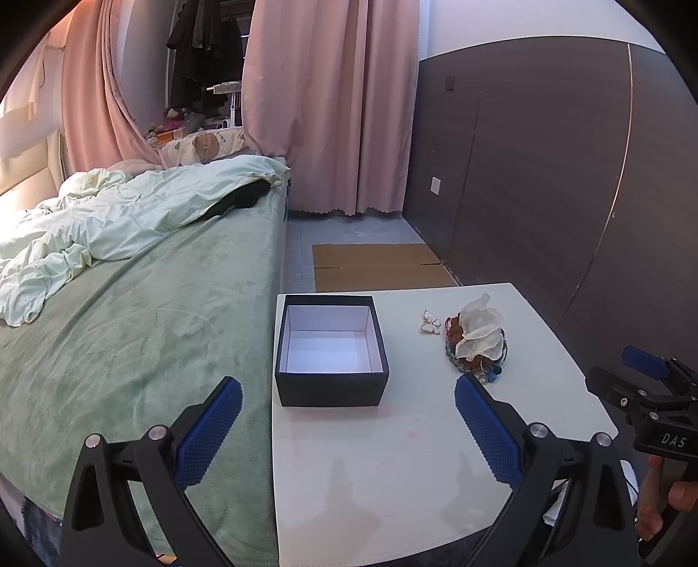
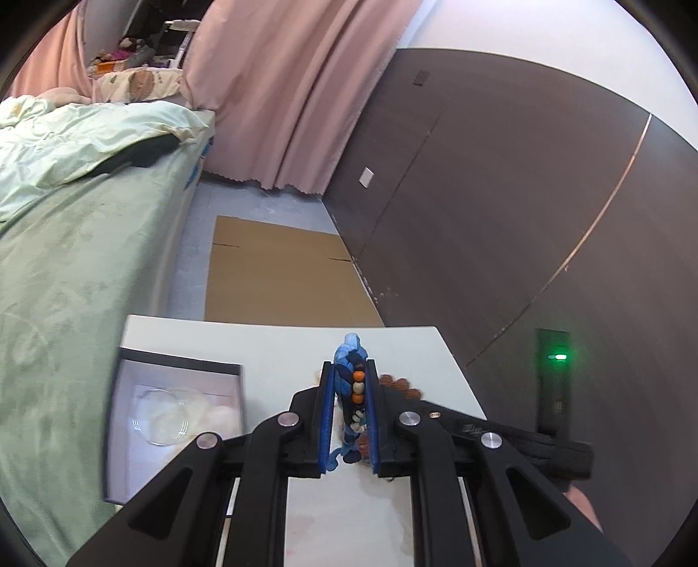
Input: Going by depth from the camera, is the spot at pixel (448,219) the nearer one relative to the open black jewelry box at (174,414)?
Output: No.
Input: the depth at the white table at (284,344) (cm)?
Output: 30 centimeters.
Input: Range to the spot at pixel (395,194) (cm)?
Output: 111 centimeters.
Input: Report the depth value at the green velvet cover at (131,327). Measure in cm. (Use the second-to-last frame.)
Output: 32 centimeters.
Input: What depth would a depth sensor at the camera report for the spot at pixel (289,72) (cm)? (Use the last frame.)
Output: 101 centimeters.
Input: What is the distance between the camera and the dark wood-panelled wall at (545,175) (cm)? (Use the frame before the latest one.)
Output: 64 centimeters.
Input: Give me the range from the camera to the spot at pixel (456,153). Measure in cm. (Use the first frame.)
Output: 113 centimeters.
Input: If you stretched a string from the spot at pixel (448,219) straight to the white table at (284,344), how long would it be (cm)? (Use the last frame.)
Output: 77 centimeters.
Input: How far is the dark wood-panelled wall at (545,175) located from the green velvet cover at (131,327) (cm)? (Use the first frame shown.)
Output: 114 centimeters.
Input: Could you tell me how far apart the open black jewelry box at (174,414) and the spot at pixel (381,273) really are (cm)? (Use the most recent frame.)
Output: 105 centimeters.
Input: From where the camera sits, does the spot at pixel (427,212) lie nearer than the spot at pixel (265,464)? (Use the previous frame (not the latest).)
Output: No.
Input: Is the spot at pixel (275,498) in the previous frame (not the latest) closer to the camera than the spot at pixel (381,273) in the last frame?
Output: Yes.
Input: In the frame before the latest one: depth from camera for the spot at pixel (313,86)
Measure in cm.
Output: 121 centimeters.
